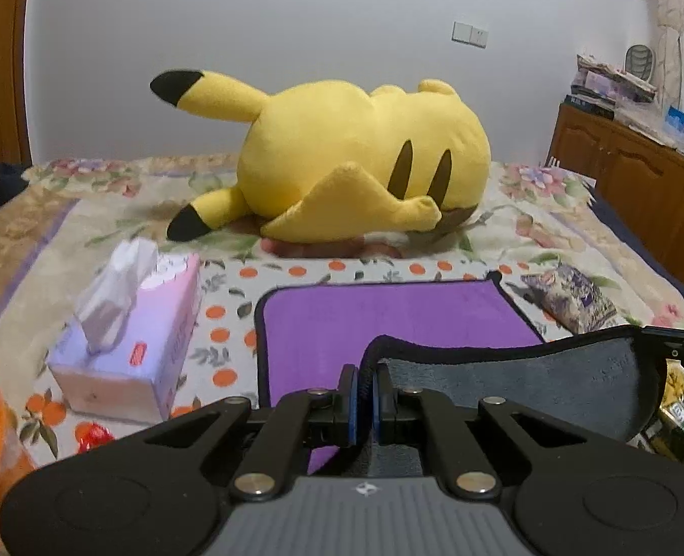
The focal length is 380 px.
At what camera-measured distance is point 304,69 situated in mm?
1329

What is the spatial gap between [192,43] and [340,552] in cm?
159.9

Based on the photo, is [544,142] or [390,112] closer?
[390,112]

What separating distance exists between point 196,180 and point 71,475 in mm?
703

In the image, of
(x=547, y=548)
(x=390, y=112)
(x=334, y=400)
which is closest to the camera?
(x=547, y=548)

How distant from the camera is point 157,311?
0.263 m

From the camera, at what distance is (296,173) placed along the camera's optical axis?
1.508 ft

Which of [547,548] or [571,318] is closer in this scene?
[547,548]

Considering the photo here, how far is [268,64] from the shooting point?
129.2 centimetres

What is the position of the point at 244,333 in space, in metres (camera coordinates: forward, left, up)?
(0.337, 0.091, -0.051)

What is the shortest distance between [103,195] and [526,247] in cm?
76.3

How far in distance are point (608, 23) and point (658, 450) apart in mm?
2135

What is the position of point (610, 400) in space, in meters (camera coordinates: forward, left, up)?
(0.197, -0.180, -0.083)

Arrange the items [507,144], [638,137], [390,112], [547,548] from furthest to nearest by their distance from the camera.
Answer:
1. [507,144]
2. [638,137]
3. [390,112]
4. [547,548]

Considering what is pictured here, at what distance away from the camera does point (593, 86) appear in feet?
4.296

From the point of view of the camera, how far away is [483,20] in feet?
4.177

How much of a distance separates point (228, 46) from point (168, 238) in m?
1.127

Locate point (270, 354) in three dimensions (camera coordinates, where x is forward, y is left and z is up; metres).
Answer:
(0.313, 0.062, -0.065)

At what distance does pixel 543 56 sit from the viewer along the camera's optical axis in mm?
1376

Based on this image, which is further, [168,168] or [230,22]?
[230,22]

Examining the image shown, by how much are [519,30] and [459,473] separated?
188.2 centimetres

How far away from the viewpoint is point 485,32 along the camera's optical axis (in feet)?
4.280

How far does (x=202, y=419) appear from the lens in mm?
85
